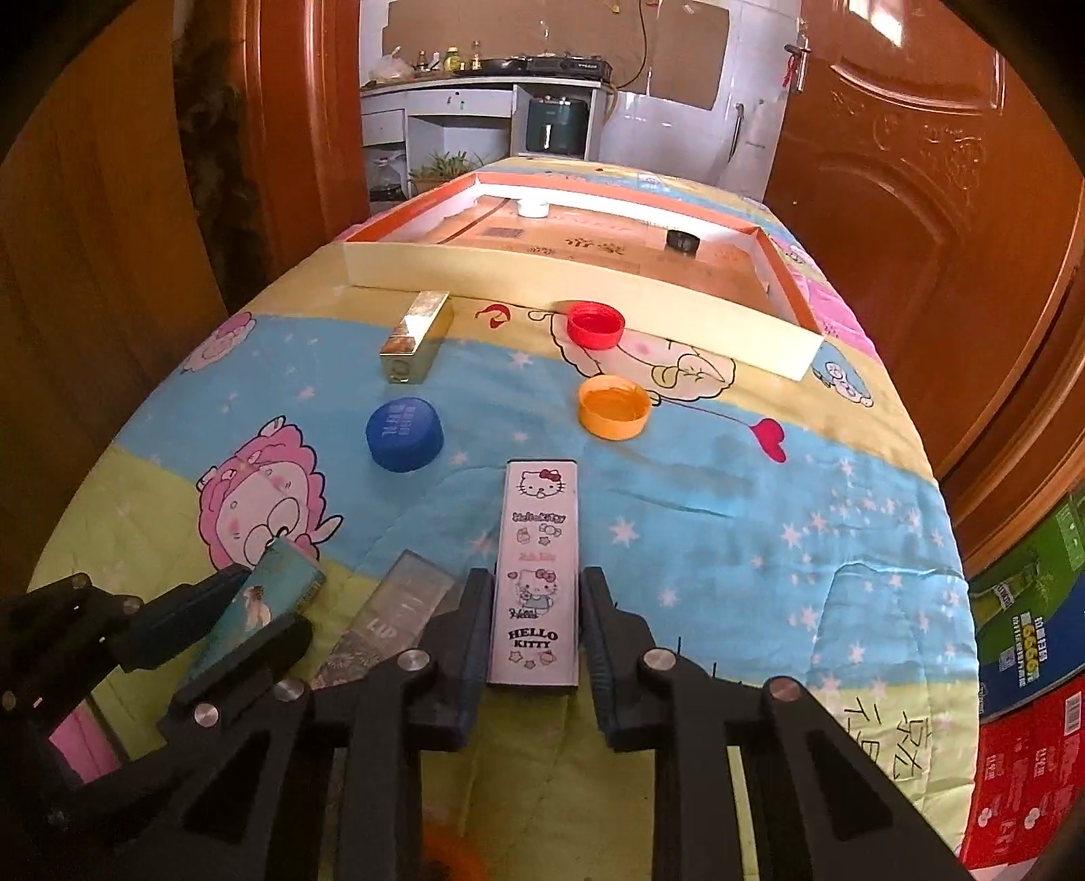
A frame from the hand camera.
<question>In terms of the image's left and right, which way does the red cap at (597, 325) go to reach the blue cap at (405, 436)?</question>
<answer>Left</answer>
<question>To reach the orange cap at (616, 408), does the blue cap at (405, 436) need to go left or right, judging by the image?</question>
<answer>Right</answer>
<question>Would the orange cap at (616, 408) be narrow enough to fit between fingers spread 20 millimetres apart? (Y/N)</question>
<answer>N</answer>
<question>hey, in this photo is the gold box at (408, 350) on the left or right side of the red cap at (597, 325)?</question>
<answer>Left</answer>
